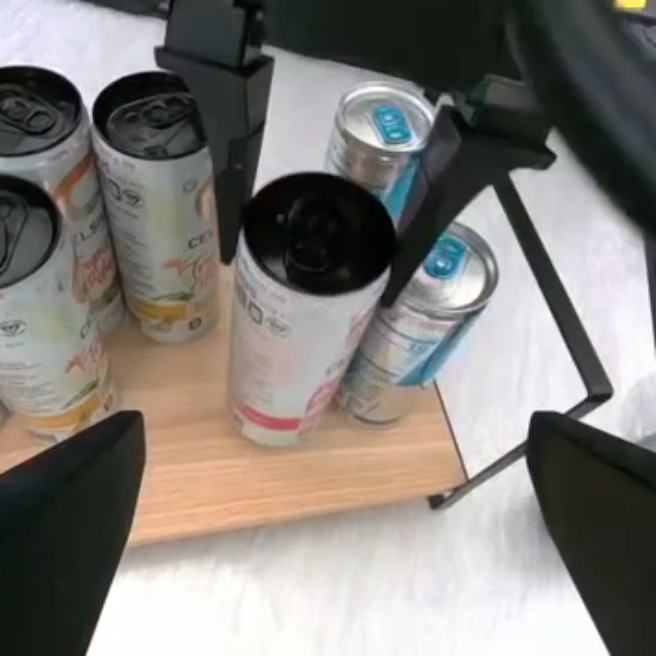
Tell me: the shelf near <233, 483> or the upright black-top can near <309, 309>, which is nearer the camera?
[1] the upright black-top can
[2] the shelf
[1] the upright black-top can
